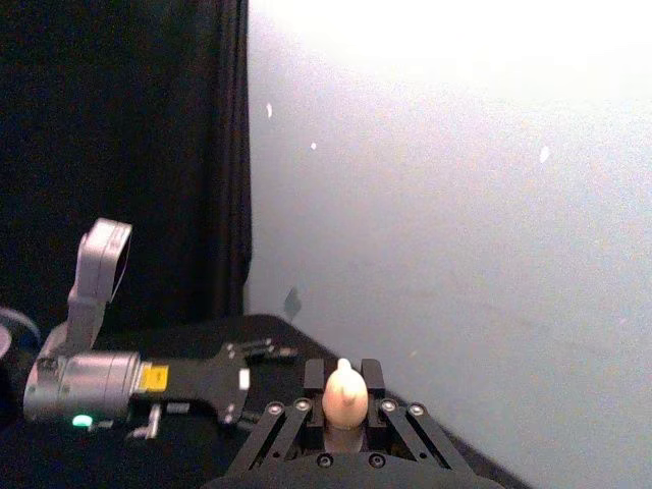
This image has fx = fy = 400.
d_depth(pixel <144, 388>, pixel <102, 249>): 0.083 m
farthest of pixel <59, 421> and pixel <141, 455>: pixel <141, 455>
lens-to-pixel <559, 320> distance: 0.414 m
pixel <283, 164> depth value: 0.855 m
